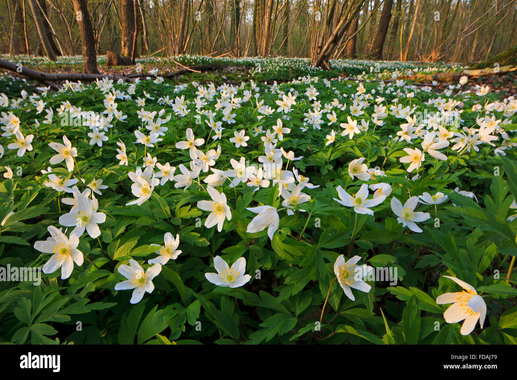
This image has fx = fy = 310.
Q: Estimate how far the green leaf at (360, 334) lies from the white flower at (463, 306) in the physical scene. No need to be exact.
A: 3in
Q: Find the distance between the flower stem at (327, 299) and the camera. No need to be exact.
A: 9in
